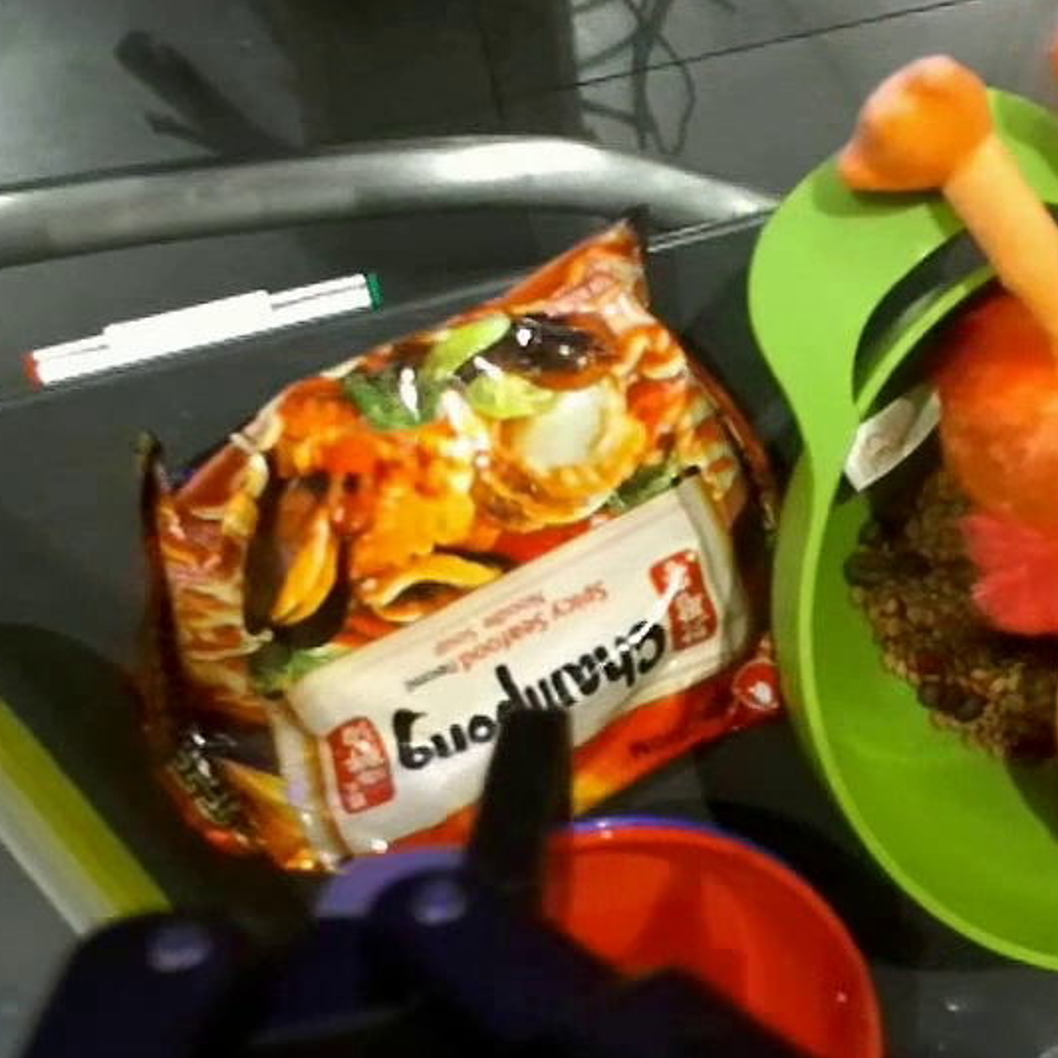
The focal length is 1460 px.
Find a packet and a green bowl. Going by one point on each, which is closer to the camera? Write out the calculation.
Packet: pixel (467, 538), depth ≈ 35.3 cm
Green bowl: pixel (979, 830), depth ≈ 40.2 cm
Depths: 35.3 < 40.2
Closer to the camera: packet
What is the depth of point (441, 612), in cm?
35.4
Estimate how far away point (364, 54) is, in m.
1.126
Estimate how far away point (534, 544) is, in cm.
35.7
